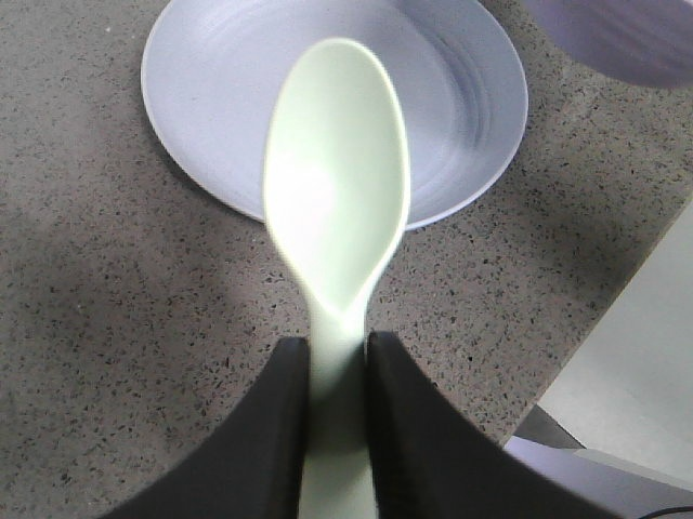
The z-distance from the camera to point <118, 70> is 34cm.
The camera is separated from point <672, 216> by 33cm.
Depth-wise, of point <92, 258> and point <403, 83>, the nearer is point <92, 258>.
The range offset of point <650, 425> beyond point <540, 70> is 71cm.
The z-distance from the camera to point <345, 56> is 12cm.
